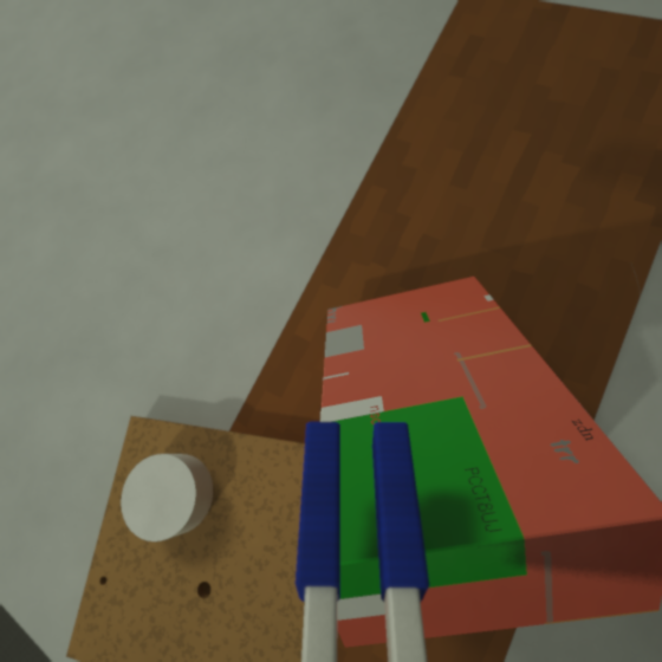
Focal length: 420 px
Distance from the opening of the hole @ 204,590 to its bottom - 0.7 cm
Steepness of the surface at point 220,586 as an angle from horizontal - 0 degrees
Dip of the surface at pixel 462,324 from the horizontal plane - 46 degrees
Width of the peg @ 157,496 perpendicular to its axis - 4.8 cm
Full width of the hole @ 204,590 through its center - 0.9 cm
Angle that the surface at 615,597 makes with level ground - 44 degrees
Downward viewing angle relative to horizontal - 70 degrees
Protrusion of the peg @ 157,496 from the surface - 2.2 cm
